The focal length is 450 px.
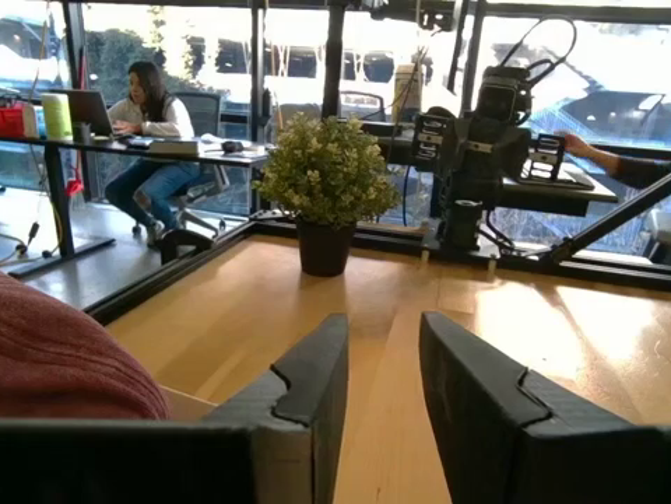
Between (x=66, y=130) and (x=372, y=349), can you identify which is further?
(x=66, y=130)

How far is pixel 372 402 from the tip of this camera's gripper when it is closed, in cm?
31.7

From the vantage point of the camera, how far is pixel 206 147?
2.353 meters

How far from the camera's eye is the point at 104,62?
3511 mm

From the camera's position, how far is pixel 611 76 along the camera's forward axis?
283.5 centimetres

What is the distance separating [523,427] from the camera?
0.057 meters

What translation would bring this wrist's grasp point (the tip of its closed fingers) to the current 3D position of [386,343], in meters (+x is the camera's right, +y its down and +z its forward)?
(0.045, 0.082, 0.395)

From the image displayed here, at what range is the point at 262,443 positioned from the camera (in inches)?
1.39

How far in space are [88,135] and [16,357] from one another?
8.621 feet

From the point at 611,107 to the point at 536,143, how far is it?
2.889 metres

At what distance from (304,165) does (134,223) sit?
3607 mm

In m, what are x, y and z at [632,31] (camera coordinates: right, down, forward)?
(1.834, -1.359, 2.740)

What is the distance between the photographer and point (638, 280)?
0.724 m

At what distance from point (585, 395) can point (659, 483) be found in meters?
0.471

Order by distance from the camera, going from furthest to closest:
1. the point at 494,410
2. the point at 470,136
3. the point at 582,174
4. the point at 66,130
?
the point at 66,130 > the point at 582,174 > the point at 470,136 > the point at 494,410

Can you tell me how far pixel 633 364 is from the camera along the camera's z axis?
1.629 feet

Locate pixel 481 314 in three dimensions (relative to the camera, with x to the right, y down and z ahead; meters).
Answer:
(0.193, 0.082, 0.593)

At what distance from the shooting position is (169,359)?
17.68 inches

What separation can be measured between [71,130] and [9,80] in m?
1.820

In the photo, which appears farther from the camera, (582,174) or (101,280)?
(101,280)

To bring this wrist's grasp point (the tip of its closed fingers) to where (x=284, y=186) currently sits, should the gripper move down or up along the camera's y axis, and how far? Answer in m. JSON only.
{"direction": "up", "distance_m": 0.106}

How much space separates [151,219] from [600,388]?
3389mm

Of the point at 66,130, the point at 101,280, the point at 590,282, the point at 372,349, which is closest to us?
the point at 372,349

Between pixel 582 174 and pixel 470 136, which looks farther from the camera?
pixel 582 174

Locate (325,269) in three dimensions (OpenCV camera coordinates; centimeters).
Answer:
(-1.5, 2.6, 67.5)

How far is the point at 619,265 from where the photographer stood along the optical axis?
758 millimetres

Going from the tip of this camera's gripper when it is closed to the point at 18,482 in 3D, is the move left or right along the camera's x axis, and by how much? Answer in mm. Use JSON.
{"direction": "left", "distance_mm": 37}
